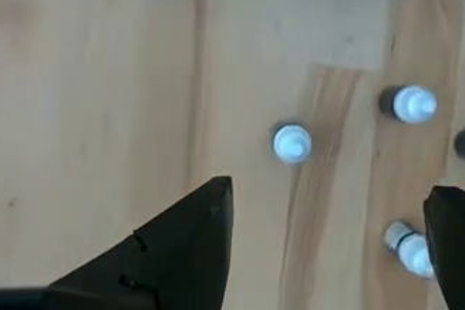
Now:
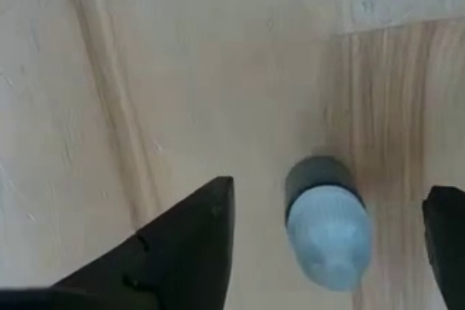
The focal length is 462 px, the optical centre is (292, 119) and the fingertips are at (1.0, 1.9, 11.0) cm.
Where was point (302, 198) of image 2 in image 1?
[278, 134]
